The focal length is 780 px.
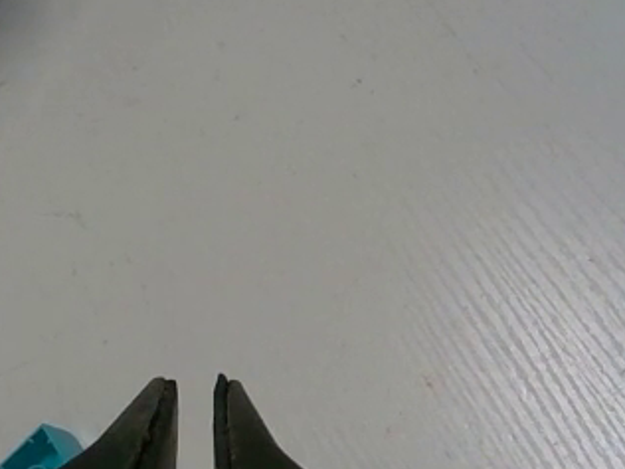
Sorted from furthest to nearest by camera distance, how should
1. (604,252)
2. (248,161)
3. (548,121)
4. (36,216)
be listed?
(36,216) → (248,161) → (548,121) → (604,252)

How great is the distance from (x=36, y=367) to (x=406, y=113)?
0.184m

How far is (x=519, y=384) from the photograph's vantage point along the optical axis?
0.259m

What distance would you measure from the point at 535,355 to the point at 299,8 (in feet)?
0.602

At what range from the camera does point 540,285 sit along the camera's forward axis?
27.1 centimetres

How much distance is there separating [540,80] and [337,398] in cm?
14.0

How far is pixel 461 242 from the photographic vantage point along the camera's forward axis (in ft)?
0.937

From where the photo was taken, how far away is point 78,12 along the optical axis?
0.395m

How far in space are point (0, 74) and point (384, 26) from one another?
0.199 metres

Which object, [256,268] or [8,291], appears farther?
[8,291]

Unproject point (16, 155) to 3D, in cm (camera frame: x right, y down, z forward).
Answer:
(-14.4, -3.9, 36.8)

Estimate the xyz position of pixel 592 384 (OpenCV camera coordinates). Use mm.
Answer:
(89, 48, 253)

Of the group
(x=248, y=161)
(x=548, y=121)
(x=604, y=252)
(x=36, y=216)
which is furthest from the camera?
(x=36, y=216)

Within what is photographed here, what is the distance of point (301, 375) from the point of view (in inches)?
11.08

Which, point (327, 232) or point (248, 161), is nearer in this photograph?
point (327, 232)

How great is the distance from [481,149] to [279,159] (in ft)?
0.260

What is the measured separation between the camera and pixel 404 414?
0.265m

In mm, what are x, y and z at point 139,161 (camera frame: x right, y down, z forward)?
(-77, -32, 344)

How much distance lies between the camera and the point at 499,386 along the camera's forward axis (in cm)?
26.1

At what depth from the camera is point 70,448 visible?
0.926ft

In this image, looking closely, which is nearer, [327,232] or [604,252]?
[604,252]

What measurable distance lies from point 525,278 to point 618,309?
3.1 cm

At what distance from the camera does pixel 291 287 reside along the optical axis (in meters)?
0.297
